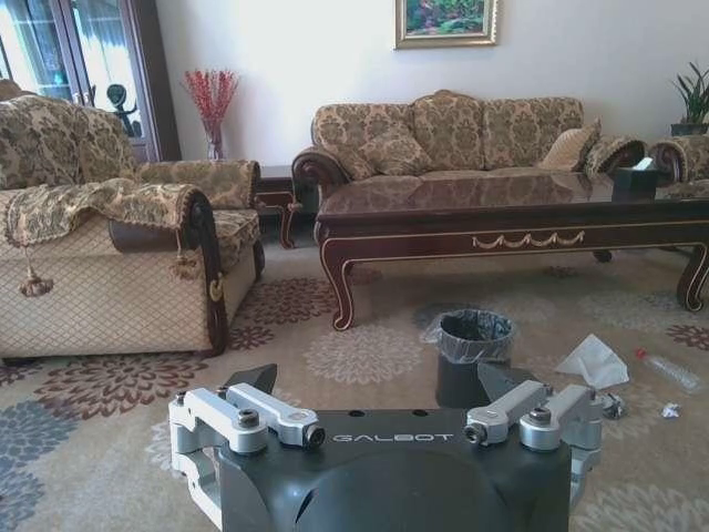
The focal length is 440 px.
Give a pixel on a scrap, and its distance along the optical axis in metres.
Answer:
(667,410), 1.273 metres

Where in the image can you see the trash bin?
[472, 356]

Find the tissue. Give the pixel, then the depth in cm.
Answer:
(593, 360), 144.8 cm

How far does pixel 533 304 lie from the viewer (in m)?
2.042

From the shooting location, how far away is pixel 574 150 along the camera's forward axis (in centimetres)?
295.2

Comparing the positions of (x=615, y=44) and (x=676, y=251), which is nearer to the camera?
(x=676, y=251)

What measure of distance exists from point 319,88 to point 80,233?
8.488 feet

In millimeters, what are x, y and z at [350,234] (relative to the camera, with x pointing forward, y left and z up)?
(1738, 24, 149)

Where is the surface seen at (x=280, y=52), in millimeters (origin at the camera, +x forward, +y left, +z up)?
(3399, 593, 1715)

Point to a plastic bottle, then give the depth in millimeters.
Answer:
(669, 369), 1419 millimeters

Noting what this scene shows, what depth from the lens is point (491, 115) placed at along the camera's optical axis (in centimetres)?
331.4

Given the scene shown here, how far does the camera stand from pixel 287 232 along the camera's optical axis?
3.045 metres

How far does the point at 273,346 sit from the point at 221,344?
8.05 inches

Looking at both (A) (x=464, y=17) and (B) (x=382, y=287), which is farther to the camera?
(A) (x=464, y=17)

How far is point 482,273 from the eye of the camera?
248.5 centimetres

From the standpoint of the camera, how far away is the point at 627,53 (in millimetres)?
3451

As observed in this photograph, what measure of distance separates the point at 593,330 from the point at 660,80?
9.585 feet

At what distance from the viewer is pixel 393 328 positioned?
1884 millimetres

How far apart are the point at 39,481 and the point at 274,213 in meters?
2.696

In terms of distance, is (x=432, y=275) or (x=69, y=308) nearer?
(x=69, y=308)

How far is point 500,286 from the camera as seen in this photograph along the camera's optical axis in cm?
227.2
